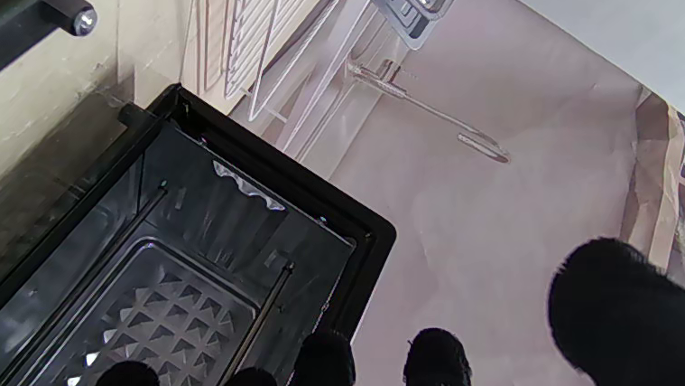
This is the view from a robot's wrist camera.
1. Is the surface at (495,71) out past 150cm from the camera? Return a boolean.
False
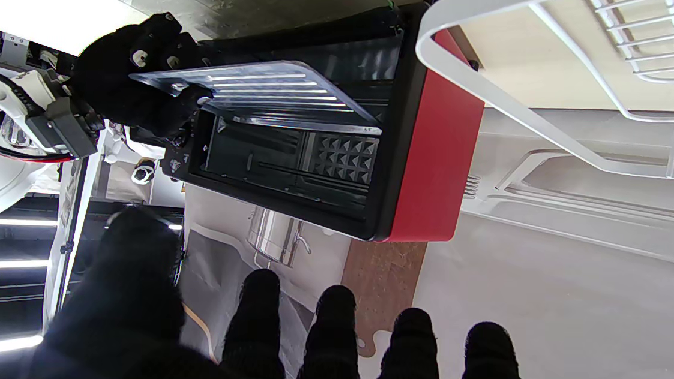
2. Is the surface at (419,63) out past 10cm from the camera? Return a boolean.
True
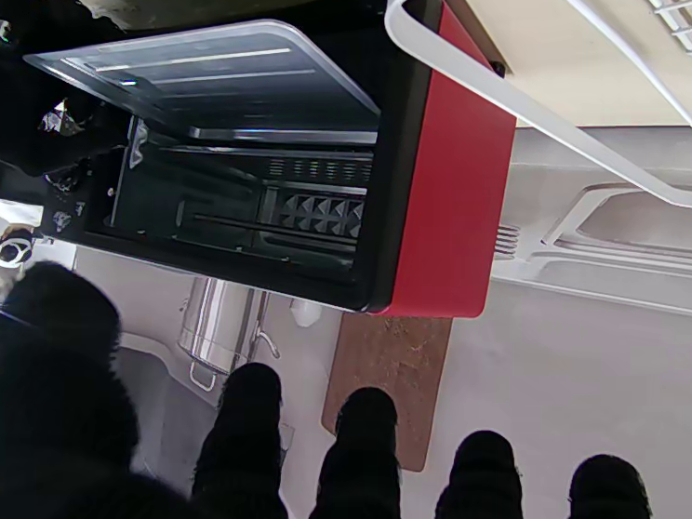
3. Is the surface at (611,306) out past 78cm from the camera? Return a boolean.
False
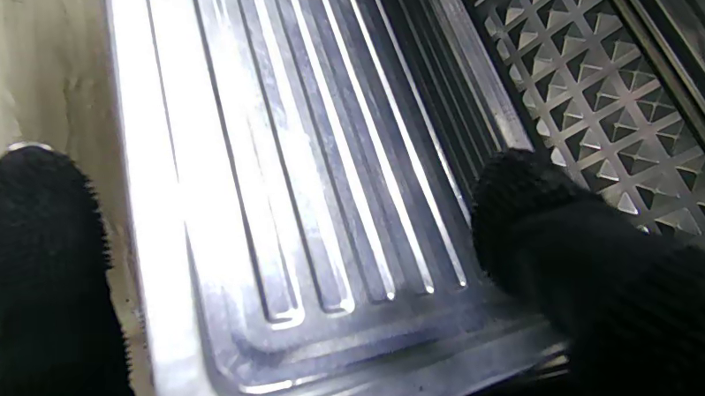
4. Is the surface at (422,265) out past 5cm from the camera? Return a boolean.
True
